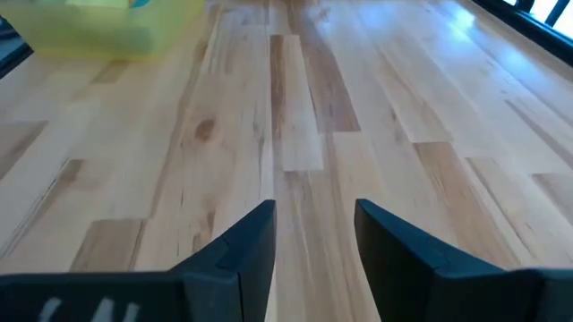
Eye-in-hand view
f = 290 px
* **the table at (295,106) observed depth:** 31 centimeters
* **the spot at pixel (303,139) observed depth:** 27 centimeters
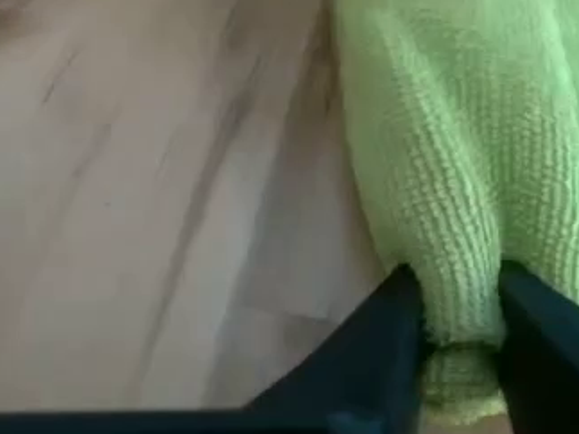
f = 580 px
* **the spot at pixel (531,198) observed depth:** 11 centimeters
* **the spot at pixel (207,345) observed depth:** 10 centimeters
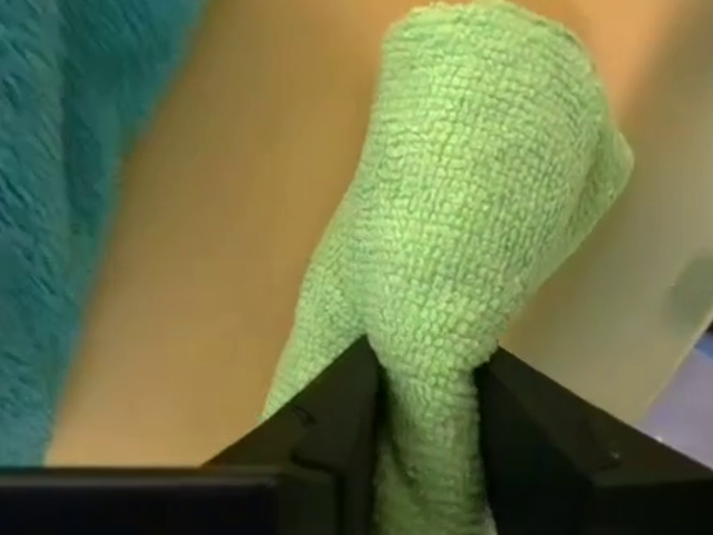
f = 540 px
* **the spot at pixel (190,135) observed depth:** 12 centimeters
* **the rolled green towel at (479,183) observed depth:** 9 centimeters
